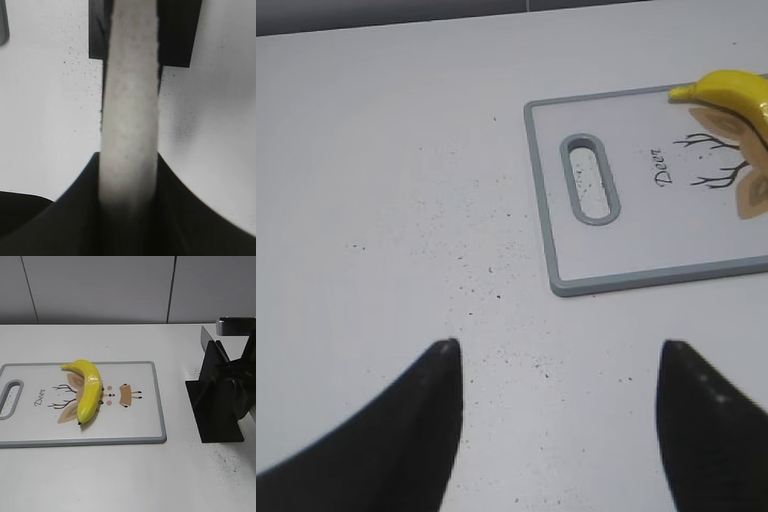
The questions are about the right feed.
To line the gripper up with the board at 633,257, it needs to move 5.9 centimetres to the right.
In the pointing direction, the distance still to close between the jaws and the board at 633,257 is 27.5 centimetres.
